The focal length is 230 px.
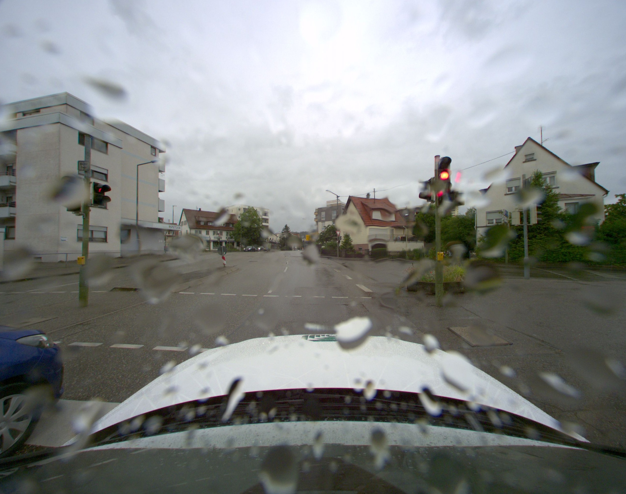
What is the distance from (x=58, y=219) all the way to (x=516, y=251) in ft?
126

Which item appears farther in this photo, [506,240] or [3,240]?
[506,240]

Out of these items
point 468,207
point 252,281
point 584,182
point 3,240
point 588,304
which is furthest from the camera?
point 468,207

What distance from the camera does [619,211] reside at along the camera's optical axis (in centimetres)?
2420

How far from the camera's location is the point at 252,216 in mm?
75946

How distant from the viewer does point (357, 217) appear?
114ft

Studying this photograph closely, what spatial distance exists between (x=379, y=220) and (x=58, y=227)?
34.3 metres

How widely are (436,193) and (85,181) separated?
27.6ft

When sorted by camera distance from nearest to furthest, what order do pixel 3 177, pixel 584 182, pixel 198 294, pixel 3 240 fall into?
pixel 198 294
pixel 3 240
pixel 584 182
pixel 3 177

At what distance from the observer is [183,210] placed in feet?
237

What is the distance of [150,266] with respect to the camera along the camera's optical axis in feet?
54.2

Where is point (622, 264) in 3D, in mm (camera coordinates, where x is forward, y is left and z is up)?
(15664, -20378, -1240)

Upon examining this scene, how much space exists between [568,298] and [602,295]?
1118 millimetres

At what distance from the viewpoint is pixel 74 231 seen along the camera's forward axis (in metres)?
21.0

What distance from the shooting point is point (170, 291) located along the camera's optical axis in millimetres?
7506

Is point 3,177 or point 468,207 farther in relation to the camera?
point 468,207

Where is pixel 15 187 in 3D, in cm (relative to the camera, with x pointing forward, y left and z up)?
(2142, 2760, 522)

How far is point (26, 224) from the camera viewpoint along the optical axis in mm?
20790

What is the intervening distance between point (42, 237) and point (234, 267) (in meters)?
19.6

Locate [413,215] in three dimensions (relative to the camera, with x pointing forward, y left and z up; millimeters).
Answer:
(54369, -22267, 7024)

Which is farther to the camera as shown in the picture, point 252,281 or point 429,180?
point 252,281

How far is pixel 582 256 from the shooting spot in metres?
16.7

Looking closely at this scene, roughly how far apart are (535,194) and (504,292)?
17934mm
